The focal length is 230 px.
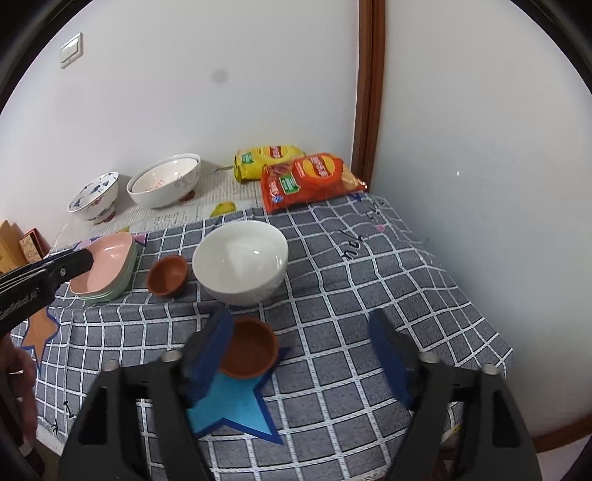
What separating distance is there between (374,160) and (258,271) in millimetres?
507

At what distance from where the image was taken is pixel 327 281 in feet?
0.99

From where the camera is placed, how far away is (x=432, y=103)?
0.33 meters

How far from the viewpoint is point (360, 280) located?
0.31 meters

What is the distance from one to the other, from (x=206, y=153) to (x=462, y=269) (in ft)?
2.21

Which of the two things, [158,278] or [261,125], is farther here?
[261,125]

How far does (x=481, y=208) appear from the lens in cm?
29.5

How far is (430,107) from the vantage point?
1.100ft

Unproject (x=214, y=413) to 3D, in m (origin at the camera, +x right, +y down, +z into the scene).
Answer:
(-0.092, 0.172, 0.185)

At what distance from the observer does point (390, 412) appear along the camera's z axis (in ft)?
0.59

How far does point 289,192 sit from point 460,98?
1.209 ft

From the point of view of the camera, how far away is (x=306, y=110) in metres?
0.53

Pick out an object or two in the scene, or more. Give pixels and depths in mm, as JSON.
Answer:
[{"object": "loose checked cloth", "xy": [333, 278], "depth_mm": 306}]

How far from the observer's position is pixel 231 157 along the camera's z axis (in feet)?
1.87

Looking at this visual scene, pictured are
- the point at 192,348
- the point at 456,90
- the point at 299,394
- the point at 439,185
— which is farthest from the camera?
the point at 439,185

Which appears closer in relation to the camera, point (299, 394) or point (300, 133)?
point (299, 394)

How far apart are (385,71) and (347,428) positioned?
2.309 ft

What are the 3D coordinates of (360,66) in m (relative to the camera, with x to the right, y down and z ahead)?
(0.160, -0.497, 0.445)
